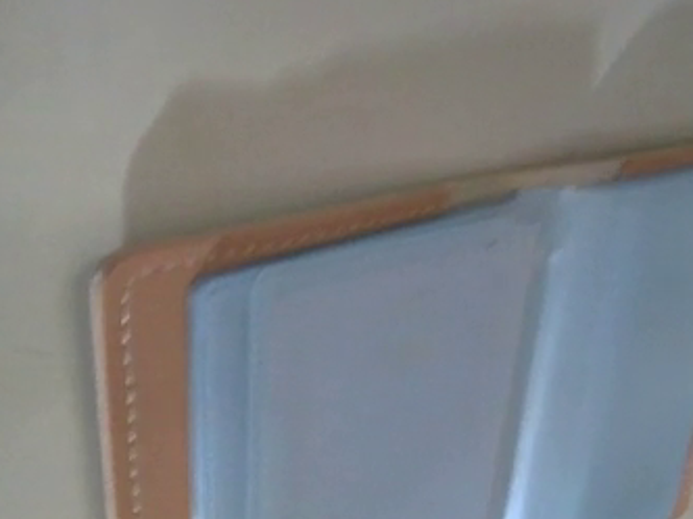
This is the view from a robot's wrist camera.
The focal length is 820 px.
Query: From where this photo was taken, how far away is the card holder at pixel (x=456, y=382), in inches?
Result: I'd say 5.8 inches.
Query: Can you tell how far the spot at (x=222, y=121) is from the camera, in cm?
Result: Estimated at 10.5 centimeters.
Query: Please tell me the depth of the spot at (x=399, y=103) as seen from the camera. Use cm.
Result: Estimated at 12.2 centimeters.
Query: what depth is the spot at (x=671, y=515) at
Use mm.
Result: Maybe 224 millimeters.
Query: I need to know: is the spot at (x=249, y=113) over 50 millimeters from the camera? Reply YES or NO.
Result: YES
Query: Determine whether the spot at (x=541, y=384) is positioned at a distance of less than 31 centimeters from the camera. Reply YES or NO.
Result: YES
